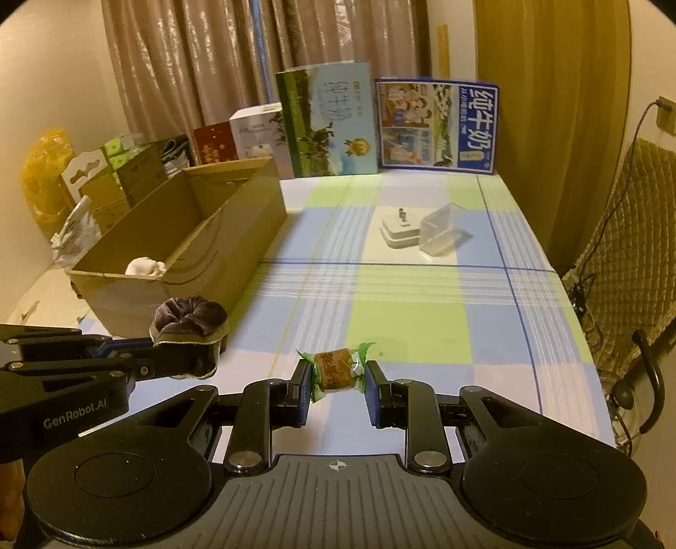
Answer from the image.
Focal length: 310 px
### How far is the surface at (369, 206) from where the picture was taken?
606 mm

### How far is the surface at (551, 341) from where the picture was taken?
326 mm

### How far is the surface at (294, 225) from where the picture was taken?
584 mm

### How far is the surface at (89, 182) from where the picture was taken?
1044 mm

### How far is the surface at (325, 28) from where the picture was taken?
1133 mm

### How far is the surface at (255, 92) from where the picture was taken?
1409 mm

